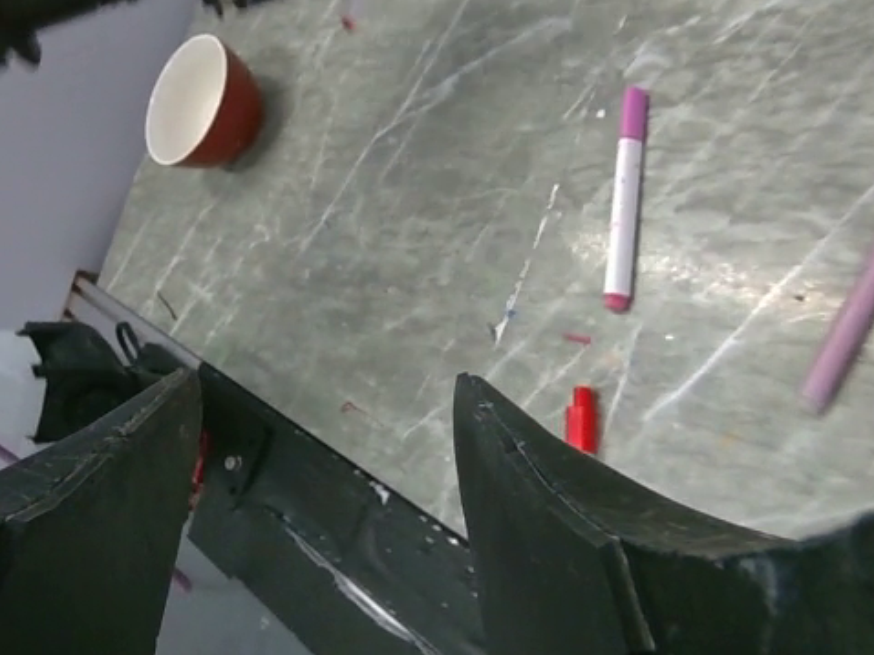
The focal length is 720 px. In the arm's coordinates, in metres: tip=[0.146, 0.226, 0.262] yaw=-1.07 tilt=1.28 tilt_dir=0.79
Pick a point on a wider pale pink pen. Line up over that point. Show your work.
Wider pale pink pen: pixel (852, 321)
Spot straight below the gripper: (728, 461)
Error right in the image ≈ 0.059 m
Error up in the image ≈ 0.054 m
Image right, in the arm's axes = (cos(yaw), sin(yaw)) = (cos(-1.07), sin(-1.07)) = (0.480, -0.877)
Image up, in the arm's axes = (-sin(yaw), cos(yaw)) = (0.877, 0.480)
Move = error right × image right + error up × image up = 0.059 × (0.480, -0.877) + 0.054 × (0.877, 0.480) = (0.076, -0.026) m
Goal = tip + move = (0.146, 0.226) + (0.076, -0.026) = (0.222, 0.200) m
Length of the move = √(0.076² + (-0.026)²) = 0.080 m
Lined up already (within 0.02 m)? 0.080 ≥ 0.02, so no
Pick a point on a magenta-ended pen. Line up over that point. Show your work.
Magenta-ended pen: pixel (633, 119)
Spot straight below the gripper: (728, 461)
Error right in the image ≈ -0.021 m
Error up in the image ≈ 0.182 m
Image right, in the arm's axes = (cos(yaw), sin(yaw)) = (cos(-1.07), sin(-1.07)) = (0.480, -0.877)
Image up, in the arm's axes = (-sin(yaw), cos(yaw)) = (0.877, 0.480)
Move = error right × image right + error up × image up = -0.021 × (0.480, -0.877) + 0.182 × (0.877, 0.480) = (0.150, 0.106) m
Goal = tip + move = (0.146, 0.226) + (0.150, 0.106) = (0.296, 0.332) m
Length of the move = √(0.150² + 0.106²) = 0.184 m
Lined up already (within 0.02 m)? 0.184 ≥ 0.02, so no
